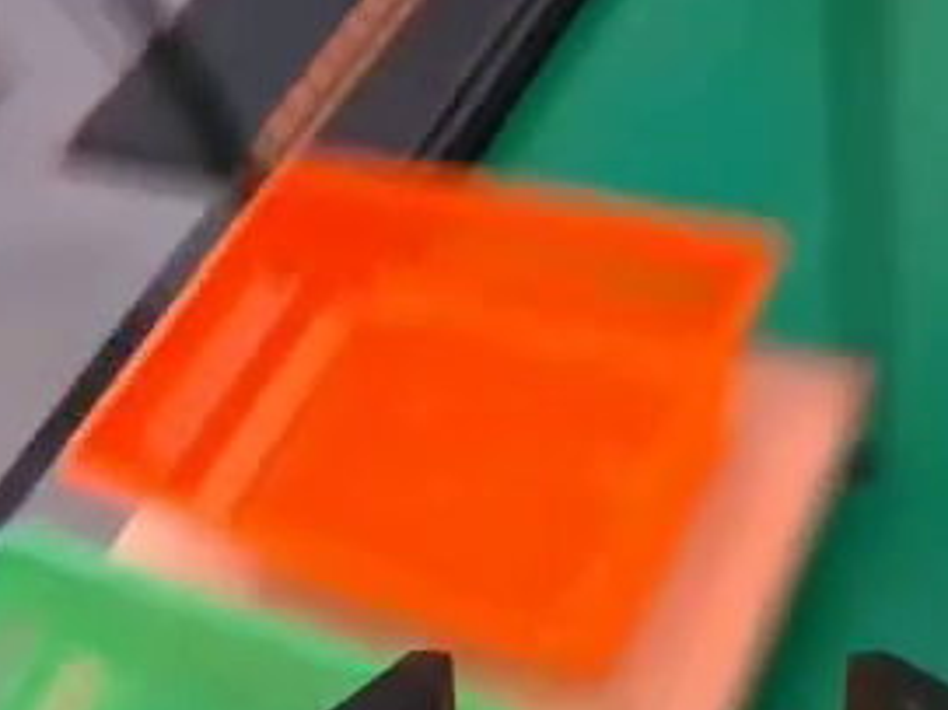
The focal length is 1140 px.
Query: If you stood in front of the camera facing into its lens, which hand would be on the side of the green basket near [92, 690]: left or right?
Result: right
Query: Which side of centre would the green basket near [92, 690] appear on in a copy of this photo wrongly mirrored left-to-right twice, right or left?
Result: left
